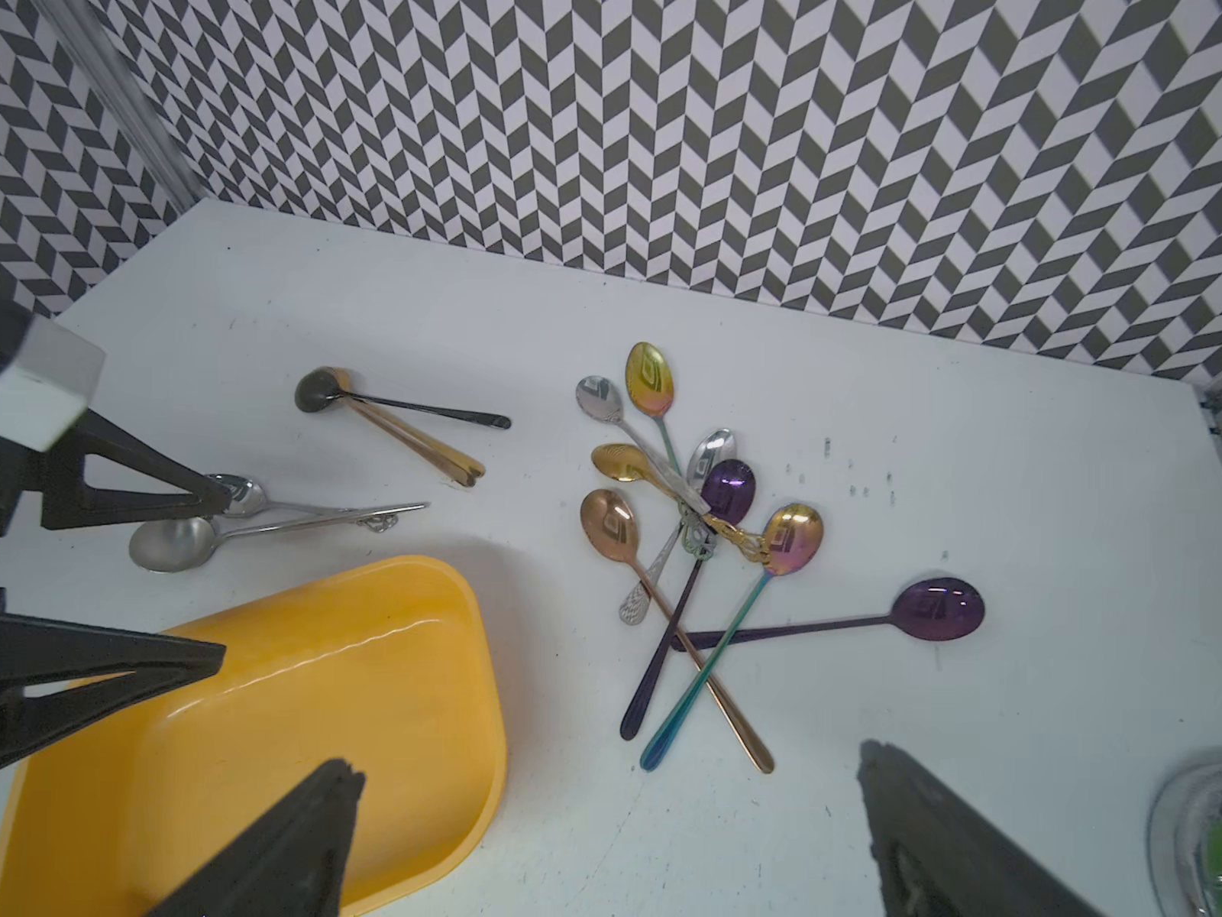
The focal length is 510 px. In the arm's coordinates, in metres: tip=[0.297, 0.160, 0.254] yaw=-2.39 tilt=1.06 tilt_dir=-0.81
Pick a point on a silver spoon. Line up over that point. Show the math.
Silver spoon: pixel (170, 545)
Where the gripper would land: (586, 826)
Gap right in the picture ≈ -0.318 m
Gap up in the picture ≈ 0.165 m
Picture right, in the arm's axes = (cos(yaw), sin(yaw)) = (cos(-2.39), sin(-2.39)) = (-0.731, -0.683)
Picture up, in the arm's axes = (-sin(yaw), cos(yaw)) = (0.683, -0.731)
Move = gap right × picture right + gap up × picture up = -0.318 × (-0.731, -0.683) + 0.165 × (0.683, -0.731) = (0.345, 0.097) m
New position = tip + move = (0.297, 0.160) + (0.345, 0.097) = (0.642, 0.257) m
Length of the move = √(0.345² + 0.097²) = 0.358 m
Lined up to begin with (within 0.02 m)? 0.358 ≥ 0.02, so no
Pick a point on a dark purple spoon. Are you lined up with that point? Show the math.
Dark purple spoon: pixel (731, 479)
Where the gripper would land: (586, 826)
Gap right in the picture ≈ 0.115 m
Gap up in the picture ≈ 0.214 m
Picture right, in the arm's axes = (cos(yaw), sin(yaw)) = (cos(-2.39), sin(-2.39)) = (-0.731, -0.683)
Picture up, in the arm's axes = (-sin(yaw), cos(yaw)) = (0.683, -0.731)
Move = gap right × picture right + gap up × picture up = 0.115 × (-0.731, -0.683) + 0.214 × (0.683, -0.731) = (0.062, -0.235) m
New position = tip + move = (0.297, 0.160) + (0.062, -0.235) = (0.359, -0.075) m
Length of the move = √(0.062² + (-0.235)²) = 0.243 m
Lined up (within 0.02 m)? 0.243 ≥ 0.02, so no
